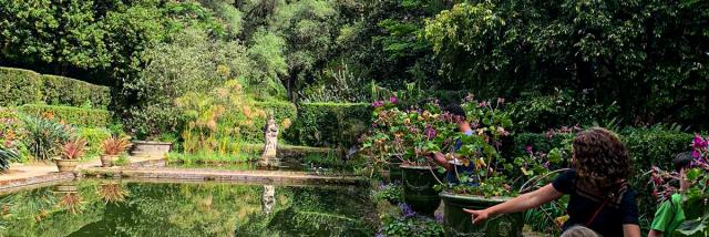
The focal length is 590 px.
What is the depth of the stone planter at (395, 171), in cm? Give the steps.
Edge pixels: (394, 157), (394, 183)
Physical size ≈ 36.9 cm
Size in pixels = 183 - 157 = 26 px
Distance from the camera = focal length × physical size / size in pixels = 590 × 36.9 / 26 = 837.3 cm
